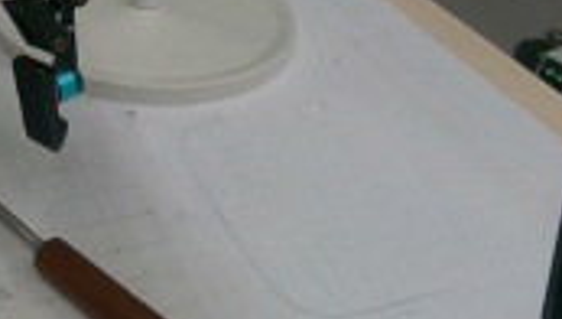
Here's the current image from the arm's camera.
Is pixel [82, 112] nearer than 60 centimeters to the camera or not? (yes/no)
Yes
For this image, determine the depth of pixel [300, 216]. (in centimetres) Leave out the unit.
35.8
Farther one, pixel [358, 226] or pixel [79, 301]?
pixel [358, 226]
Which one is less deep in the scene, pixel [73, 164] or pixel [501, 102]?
pixel [73, 164]
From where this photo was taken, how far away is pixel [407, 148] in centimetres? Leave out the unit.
42.5
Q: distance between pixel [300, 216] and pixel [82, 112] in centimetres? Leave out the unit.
13.4
